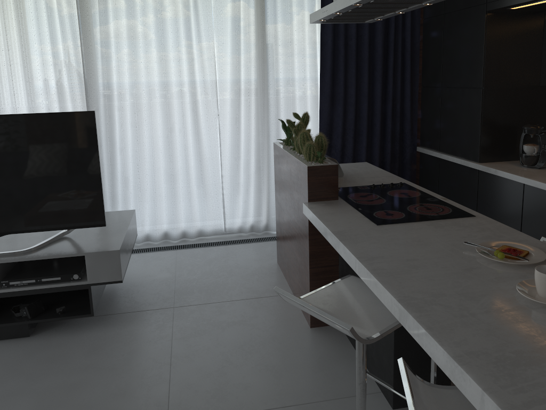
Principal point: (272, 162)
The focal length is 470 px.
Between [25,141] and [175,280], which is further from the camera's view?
[175,280]

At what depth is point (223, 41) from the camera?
410 centimetres

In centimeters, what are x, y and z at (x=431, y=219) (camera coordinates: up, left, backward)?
(-27, -75, -223)

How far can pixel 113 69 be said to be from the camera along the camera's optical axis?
13.2 feet

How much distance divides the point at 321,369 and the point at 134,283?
1.66 m

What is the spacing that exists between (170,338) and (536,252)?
194 centimetres

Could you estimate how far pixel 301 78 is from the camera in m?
4.28

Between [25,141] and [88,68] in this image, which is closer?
[25,141]

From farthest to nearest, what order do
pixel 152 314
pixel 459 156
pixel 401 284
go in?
pixel 459 156, pixel 152 314, pixel 401 284

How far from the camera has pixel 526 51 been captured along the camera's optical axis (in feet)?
11.4

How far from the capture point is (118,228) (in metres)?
3.09

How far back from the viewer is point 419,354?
6.70 feet

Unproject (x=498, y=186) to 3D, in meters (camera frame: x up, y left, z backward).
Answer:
(-0.17, -1.61, -3.37)

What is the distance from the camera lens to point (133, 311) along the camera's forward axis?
3.02 metres

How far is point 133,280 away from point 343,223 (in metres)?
1.97

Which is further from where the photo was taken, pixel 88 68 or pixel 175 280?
pixel 88 68

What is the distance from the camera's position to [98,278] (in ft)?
8.89

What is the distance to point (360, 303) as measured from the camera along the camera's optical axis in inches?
66.9

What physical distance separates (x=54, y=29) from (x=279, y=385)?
323cm

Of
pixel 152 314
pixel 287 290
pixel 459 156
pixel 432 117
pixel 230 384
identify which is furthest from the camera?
pixel 432 117

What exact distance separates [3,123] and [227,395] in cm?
192

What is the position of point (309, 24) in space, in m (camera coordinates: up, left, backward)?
(1.23, -0.33, -4.21)

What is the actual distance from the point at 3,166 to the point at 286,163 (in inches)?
66.8
